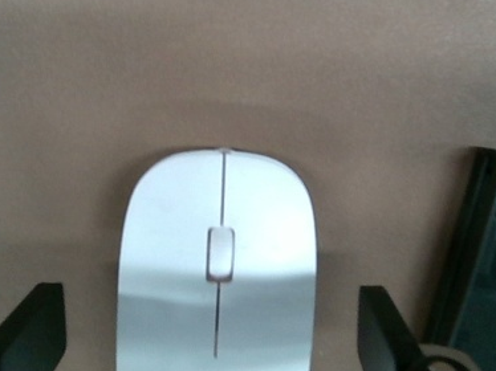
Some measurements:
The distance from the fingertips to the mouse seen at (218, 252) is 38 millimeters.
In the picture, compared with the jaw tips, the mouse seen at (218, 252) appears higher.
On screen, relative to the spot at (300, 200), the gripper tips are lower.
